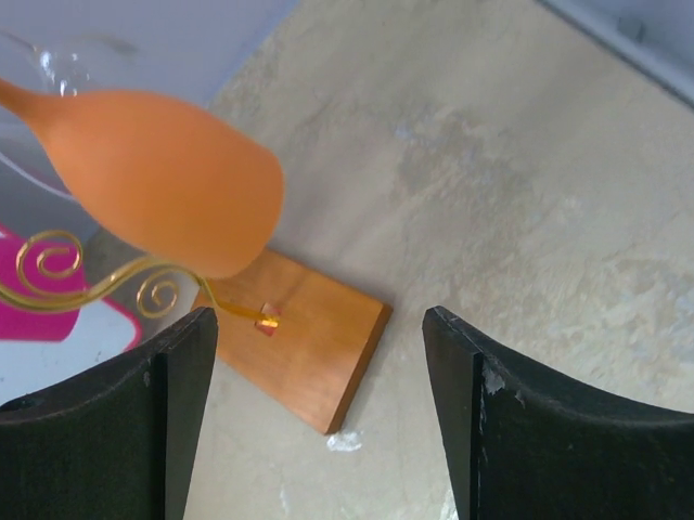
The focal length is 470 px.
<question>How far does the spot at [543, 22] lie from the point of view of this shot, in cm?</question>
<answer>40.1 cm</answer>
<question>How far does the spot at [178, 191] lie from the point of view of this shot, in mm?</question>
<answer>214 mm</answer>
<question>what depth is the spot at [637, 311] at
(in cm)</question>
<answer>31.7 cm</answer>
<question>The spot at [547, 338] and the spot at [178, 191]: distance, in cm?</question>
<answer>26.8 cm</answer>
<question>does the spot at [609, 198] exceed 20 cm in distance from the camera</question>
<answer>yes</answer>
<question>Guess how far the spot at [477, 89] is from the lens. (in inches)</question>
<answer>16.4 in</answer>
